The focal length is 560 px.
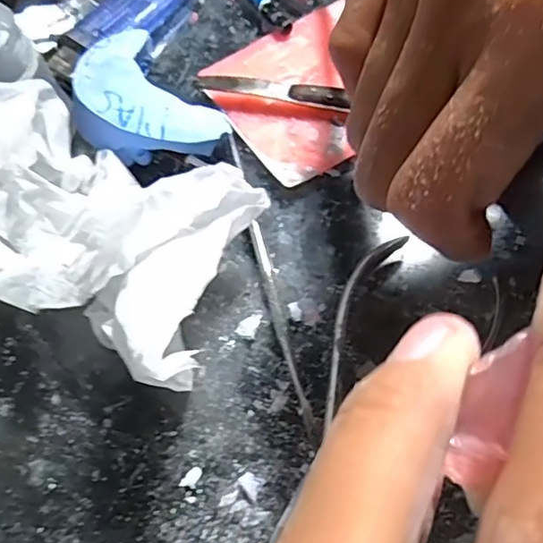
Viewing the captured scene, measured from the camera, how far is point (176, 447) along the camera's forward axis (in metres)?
0.19

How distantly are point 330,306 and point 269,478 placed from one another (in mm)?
67

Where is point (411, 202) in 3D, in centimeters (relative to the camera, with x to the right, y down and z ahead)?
(2.9, -1.4, 11.7)

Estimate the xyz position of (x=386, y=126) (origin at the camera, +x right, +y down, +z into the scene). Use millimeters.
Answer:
(25, -31, 125)

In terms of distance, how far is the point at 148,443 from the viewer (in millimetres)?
194

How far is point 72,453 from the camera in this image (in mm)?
194

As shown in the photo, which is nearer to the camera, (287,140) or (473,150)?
(473,150)

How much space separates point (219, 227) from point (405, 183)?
0.266ft

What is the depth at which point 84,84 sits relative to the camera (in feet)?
0.75

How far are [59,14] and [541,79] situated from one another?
24.9cm

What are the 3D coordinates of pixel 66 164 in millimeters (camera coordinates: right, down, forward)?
(-75, -39, 213)

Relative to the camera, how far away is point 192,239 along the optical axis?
0.613 feet

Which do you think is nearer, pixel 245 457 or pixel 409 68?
pixel 409 68

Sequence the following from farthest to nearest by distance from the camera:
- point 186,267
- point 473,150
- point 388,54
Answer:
1. point 186,267
2. point 388,54
3. point 473,150

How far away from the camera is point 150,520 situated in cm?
18.3

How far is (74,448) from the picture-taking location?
19.5 centimetres

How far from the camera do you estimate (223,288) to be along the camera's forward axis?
219mm

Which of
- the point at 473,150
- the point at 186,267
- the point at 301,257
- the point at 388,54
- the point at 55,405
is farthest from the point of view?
the point at 301,257

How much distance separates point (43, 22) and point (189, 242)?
159 millimetres

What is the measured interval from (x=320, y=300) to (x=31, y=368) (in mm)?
110

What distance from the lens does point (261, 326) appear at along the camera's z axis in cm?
21.0

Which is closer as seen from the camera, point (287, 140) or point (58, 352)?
point (58, 352)

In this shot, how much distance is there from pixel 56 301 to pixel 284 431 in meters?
0.09
